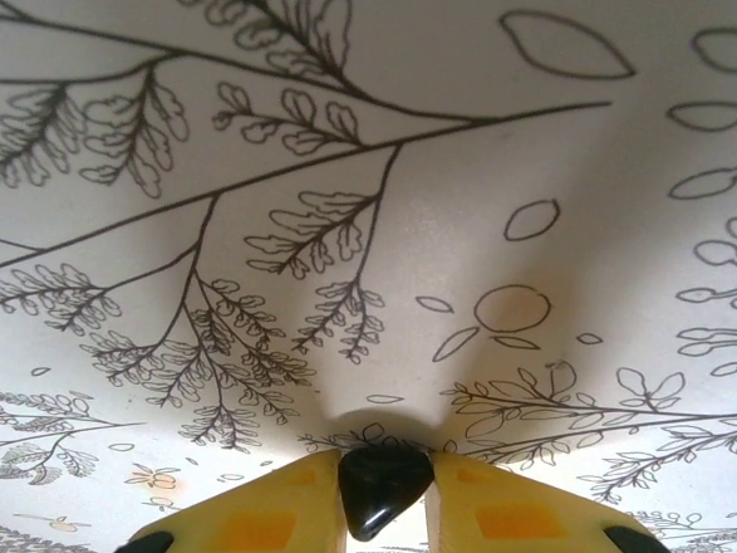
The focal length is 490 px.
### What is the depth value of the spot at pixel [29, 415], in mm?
96 millimetres

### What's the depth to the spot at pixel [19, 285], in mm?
67 millimetres

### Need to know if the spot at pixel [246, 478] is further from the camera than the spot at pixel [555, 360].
yep

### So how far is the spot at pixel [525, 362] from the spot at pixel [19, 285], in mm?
70 millimetres

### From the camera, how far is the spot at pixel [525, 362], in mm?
67 millimetres

